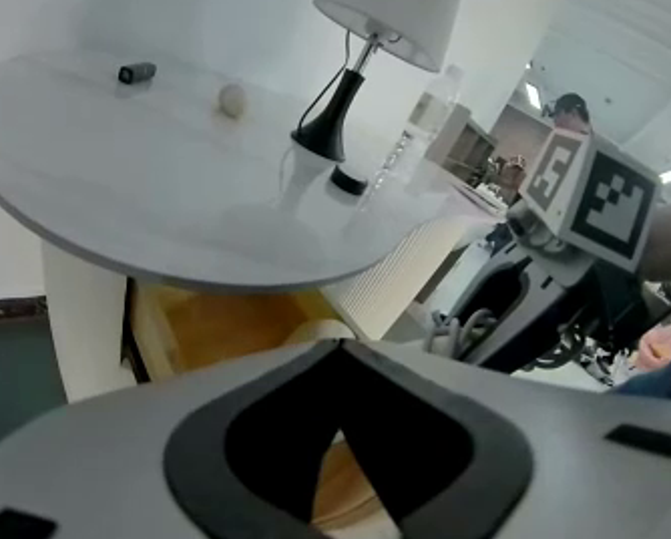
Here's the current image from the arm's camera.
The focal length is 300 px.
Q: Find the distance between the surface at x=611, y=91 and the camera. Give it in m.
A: ~2.711 m
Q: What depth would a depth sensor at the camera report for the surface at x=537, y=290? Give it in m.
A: ~0.190 m
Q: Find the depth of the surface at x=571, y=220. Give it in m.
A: ~0.149 m
